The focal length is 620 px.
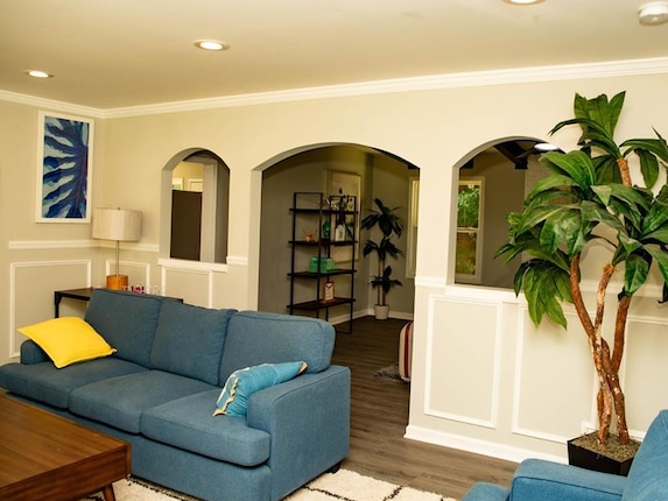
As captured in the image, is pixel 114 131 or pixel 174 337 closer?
pixel 174 337

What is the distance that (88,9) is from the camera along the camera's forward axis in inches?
117

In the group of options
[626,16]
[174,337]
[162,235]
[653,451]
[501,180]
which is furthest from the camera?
[501,180]

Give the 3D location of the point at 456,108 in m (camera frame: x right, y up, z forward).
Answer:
(0.80, 0.93, 4.04)

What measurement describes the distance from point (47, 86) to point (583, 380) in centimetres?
443

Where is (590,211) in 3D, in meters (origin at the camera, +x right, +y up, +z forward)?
(1.18, 0.18, 2.82)

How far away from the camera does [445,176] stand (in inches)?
161

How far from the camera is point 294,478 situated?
3181 mm

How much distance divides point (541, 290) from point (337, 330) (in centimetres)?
487

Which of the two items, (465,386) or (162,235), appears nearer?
(465,386)

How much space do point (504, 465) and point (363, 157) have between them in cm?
584

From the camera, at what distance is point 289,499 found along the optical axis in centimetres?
321

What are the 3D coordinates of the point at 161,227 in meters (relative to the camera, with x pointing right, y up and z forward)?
(-1.55, 0.20, 5.63)

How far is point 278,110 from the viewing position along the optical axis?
4785mm

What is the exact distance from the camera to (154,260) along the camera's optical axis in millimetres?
5647

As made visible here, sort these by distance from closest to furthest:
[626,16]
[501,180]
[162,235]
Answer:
[626,16] < [162,235] < [501,180]

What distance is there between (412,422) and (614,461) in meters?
1.52

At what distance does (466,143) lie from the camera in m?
4.02

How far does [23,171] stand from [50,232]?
0.57m

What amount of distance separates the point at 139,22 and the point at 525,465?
2.69 meters

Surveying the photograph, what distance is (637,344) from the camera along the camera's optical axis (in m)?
3.53

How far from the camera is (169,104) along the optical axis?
5.38 m

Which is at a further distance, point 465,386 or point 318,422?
point 465,386
